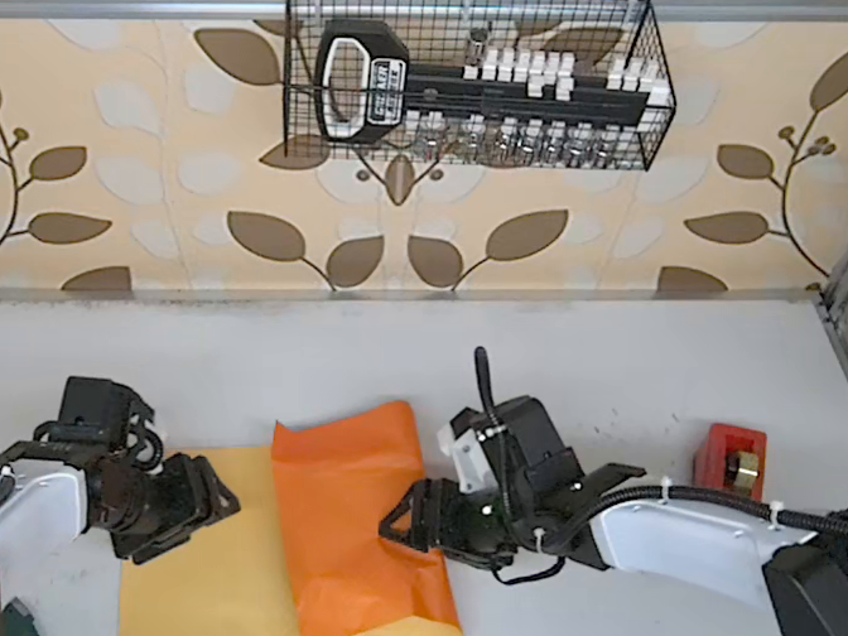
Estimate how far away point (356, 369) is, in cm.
77.9
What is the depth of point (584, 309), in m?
1.22
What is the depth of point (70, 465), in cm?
66.9
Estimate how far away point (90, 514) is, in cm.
68.3
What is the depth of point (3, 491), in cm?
59.6
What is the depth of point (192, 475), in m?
0.84
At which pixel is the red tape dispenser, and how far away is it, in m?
(730, 459), 0.979 m
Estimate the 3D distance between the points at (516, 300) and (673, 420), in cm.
25.7
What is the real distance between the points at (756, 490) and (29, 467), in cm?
72.5
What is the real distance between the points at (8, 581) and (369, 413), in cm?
54.6
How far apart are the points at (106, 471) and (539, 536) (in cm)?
33.6
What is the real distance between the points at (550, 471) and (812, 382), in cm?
55.8
